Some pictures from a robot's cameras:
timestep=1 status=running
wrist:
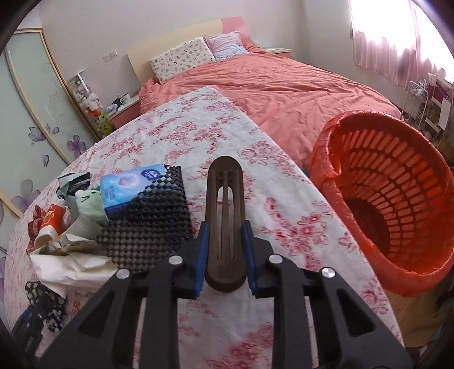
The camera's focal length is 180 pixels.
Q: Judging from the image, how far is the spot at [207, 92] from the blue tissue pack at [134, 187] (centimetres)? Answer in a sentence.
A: distance from the spot at [207, 92] to the blue tissue pack at [134, 187] is roughly 28.1 cm
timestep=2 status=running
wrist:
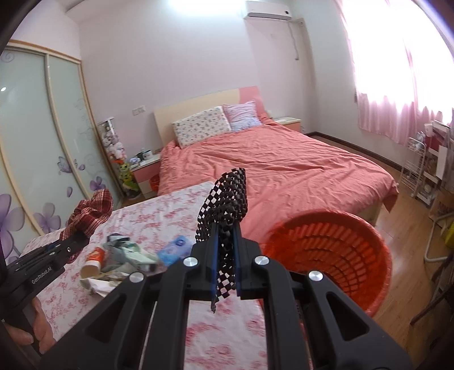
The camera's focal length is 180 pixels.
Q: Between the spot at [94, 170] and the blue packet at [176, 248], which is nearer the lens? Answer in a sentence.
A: When the blue packet at [176, 248] and the spot at [94, 170] are compared by distance to the camera, the closer is the blue packet at [176, 248].
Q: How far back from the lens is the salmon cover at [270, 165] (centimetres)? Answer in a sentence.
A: The salmon cover at [270, 165] appears at a camera distance of 117.4 cm.
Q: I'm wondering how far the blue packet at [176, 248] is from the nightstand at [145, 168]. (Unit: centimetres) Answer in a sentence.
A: The direct distance between the nightstand at [145, 168] and the blue packet at [176, 248] works out to 188.5 cm.
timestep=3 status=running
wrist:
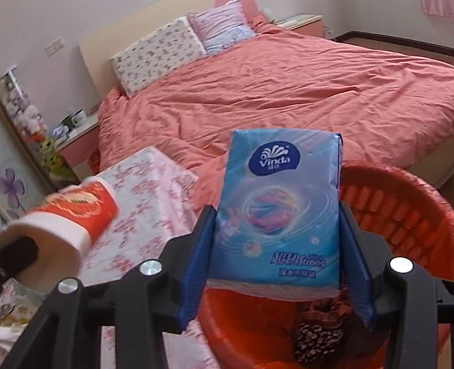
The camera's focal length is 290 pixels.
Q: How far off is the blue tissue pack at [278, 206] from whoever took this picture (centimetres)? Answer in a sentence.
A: The distance from the camera to the blue tissue pack at [278, 206] is 10.8 cm.
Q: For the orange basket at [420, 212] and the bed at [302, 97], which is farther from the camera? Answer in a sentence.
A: Comparing how far the orange basket at [420, 212] and the bed at [302, 97] are from the camera, the farther is the bed.
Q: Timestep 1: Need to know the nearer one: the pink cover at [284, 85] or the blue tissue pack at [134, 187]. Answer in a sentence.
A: Looking at the pink cover at [284, 85] and the blue tissue pack at [134, 187], the camera sits closer to the blue tissue pack.
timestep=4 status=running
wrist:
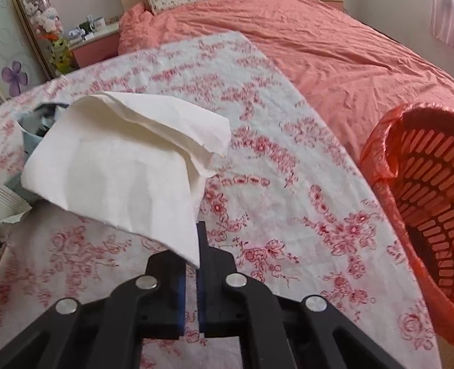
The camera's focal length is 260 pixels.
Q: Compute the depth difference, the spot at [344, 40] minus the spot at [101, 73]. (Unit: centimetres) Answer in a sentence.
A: Along the optical axis, the spot at [344, 40] is offset behind the spot at [101, 73] by 63.9 cm.
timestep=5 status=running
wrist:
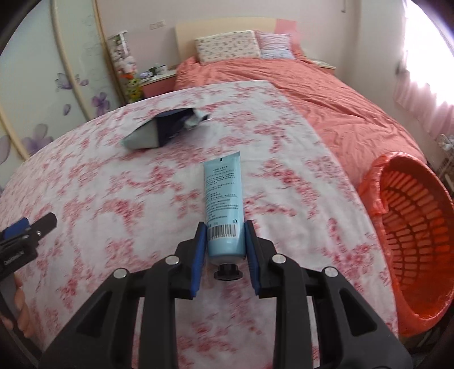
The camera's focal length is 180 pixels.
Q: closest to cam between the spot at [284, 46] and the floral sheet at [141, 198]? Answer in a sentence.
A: Comparing the spot at [284, 46] and the floral sheet at [141, 198], the smaller distance from the camera belongs to the floral sheet at [141, 198].
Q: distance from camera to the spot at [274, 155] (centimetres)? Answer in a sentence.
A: Looking through the camera, the spot at [274, 155] is about 17.7 cm away.
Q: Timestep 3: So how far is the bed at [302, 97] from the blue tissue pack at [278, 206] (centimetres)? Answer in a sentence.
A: The vector from the bed at [302, 97] to the blue tissue pack at [278, 206] has a length of 104.2 cm.
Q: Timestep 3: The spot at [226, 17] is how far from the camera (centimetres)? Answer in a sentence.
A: The spot at [226, 17] sits 202.8 cm from the camera.
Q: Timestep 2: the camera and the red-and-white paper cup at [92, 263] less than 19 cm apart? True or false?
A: false
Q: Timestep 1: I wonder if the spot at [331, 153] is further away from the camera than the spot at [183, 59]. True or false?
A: false
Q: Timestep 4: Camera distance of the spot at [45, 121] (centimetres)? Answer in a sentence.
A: From the lens, the spot at [45, 121] is about 17.0 cm away.
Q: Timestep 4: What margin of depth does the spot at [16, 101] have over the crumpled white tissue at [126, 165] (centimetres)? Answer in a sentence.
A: Seen from the camera, the spot at [16, 101] lies further off than the crumpled white tissue at [126, 165] by about 25.1 cm.
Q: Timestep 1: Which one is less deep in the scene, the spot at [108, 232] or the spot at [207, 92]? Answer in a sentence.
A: Between the spot at [108, 232] and the spot at [207, 92], the one that comes first in depth is the spot at [108, 232].
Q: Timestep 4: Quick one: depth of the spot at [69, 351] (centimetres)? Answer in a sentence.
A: The depth of the spot at [69, 351] is 4.8 cm.
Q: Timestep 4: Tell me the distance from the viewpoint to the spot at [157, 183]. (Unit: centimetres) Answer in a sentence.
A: The distance between the lens and the spot at [157, 183] is 9.1 cm.
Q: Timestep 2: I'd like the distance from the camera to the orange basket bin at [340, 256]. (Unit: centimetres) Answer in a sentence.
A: The z-distance from the camera to the orange basket bin at [340, 256] is 35.1 cm.
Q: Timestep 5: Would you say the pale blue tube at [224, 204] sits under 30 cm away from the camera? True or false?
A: true
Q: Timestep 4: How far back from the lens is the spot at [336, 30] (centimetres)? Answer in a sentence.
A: The spot at [336, 30] appears at a camera distance of 106.7 cm.
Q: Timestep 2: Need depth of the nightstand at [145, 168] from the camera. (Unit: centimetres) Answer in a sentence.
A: From where the picture was taken, the nightstand at [145, 168] is about 195.3 cm away.
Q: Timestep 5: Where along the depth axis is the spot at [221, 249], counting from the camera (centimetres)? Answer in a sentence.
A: The camera is separated from the spot at [221, 249] by 10.1 cm.
